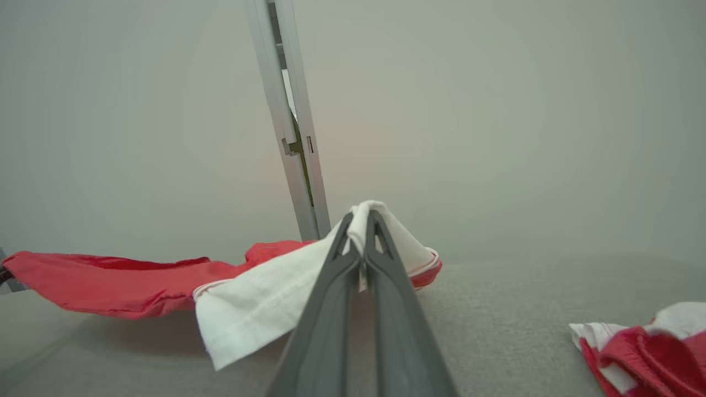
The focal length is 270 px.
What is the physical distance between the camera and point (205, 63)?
20.13 inches

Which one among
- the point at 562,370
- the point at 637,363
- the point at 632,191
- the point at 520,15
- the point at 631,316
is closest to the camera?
the point at 637,363

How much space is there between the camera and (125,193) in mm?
644

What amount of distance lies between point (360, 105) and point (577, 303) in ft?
1.407

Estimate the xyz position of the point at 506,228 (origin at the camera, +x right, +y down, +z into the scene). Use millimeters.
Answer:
(327, 68, 573)

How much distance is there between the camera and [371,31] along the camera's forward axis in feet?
1.525

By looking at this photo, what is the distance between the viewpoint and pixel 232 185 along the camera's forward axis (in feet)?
1.995

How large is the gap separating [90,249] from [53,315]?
512 mm

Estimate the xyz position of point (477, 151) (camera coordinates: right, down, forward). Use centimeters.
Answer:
(24.2, -8.6, 52.1)

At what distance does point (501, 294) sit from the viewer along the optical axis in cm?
27.1

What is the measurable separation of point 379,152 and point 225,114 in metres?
0.321

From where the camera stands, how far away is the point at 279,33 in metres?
0.487

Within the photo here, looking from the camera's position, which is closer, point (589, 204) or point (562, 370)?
point (562, 370)

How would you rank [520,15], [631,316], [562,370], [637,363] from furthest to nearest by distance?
[520,15] → [631,316] → [562,370] → [637,363]

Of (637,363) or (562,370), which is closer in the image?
(637,363)

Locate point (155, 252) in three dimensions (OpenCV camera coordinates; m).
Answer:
(-0.517, 0.149, 0.702)

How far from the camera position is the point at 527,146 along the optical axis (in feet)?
1.664

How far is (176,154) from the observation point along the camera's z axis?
0.591 metres

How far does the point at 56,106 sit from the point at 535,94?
0.995 m

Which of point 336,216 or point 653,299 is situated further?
point 336,216

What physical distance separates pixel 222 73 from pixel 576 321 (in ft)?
2.078

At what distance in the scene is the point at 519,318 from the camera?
237 mm

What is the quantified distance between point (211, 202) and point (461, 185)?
55.5 centimetres
